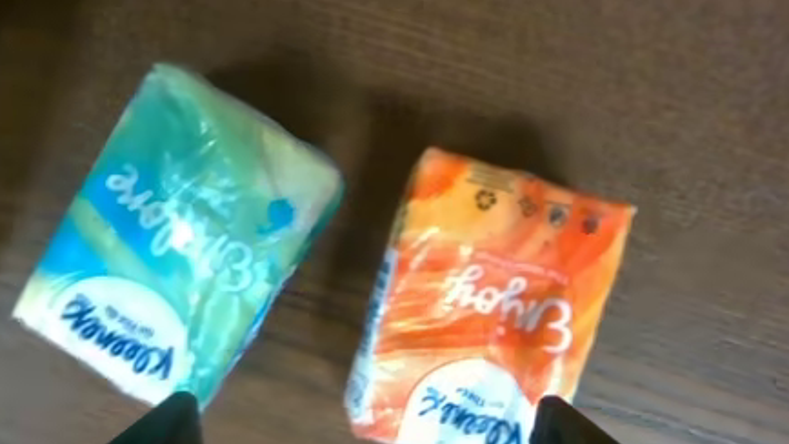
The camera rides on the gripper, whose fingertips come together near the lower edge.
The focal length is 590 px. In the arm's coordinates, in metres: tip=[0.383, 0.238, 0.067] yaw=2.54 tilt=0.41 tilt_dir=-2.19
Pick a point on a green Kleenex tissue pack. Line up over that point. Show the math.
Green Kleenex tissue pack: at (179, 273)
Where the gripper would land: (362, 346)
Error right in the picture ≈ -0.044 m
Error up in the picture ≈ 0.017 m
Picture right, in the arm's axes = (cos(yaw), sin(yaw)) = (cos(2.54), sin(2.54)) = (-0.824, 0.566)
Picture up, in the arm's axes = (-sin(yaw), cos(yaw)) = (-0.566, -0.824)
Move = error right · picture right + error up · picture up = -0.044 · (-0.824, 0.566) + 0.017 · (-0.566, -0.824) = (0.027, -0.039) m
Goal = tip + move = (0.383, 0.238) + (0.027, -0.039) = (0.410, 0.199) m
Length of the move = √(0.027² + (-0.039)²) = 0.047 m
Lined up already (within 0.02 m)? 0.047 ≥ 0.02, so no
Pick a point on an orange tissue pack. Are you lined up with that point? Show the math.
Orange tissue pack: at (488, 312)
Where the gripper would land: (362, 346)
Error right in the picture ≈ 0.030 m
Error up in the picture ≈ 0.009 m
Picture right, in the arm's axes = (cos(yaw), sin(yaw)) = (cos(2.54), sin(2.54)) = (-0.824, 0.566)
Picture up, in the arm's axes = (-sin(yaw), cos(yaw)) = (-0.566, -0.824)
Move = error right · picture right + error up · picture up = 0.030 · (-0.824, 0.566) + 0.009 · (-0.566, -0.824) = (-0.030, 0.010) m
Goal = tip + move = (0.383, 0.238) + (-0.030, 0.010) = (0.353, 0.248) m
Length of the move = √((-0.030)² + 0.010²) = 0.032 m
Lined up (within 0.02 m)? 0.032 ≥ 0.02, so no
